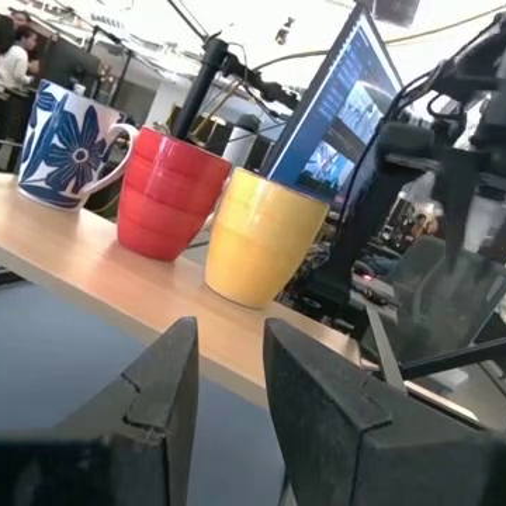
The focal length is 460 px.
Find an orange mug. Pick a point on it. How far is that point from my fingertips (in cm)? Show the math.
Where the fingertips would meet: at (233, 337), depth ≈ 11.0 cm
Orange mug: at (264, 235), depth ≈ 35.7 cm
Ahead = object depth - fingertip depth = 35.7 - 11.0 = 24.7 cm
Right of the fingertips ≈ 4.8 cm
Down from the fingertips ≈ -3.7 cm
Distance = sqrt(ahead^2 + right^2 + down^2) = sqrt(24.7^2 + 4.8^2 + (-3.7)^2) = 25.4 cm
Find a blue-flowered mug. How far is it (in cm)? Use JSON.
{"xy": [63, 145], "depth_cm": 42.2}
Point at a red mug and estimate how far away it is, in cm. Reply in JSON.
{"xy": [174, 193], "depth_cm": 38.7}
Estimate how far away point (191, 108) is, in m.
1.30
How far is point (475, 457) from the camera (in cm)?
4.0
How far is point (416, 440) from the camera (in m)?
0.05
